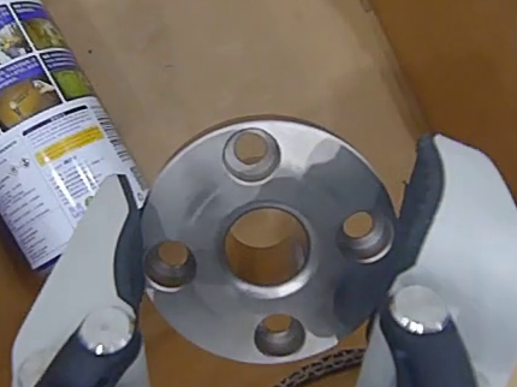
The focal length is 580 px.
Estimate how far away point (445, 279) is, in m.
0.087
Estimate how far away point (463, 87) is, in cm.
24.6
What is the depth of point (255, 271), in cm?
12.9
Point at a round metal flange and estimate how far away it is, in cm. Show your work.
Position in the image: (290, 304)
Edges: (268, 118), (268, 362)
Size in pixels = 362 - 118 = 244 px
True size ≈ 5.5 cm
Depth = focal length * true size / size in pixels = 580 * 5.5 / 244 = 13.1 cm
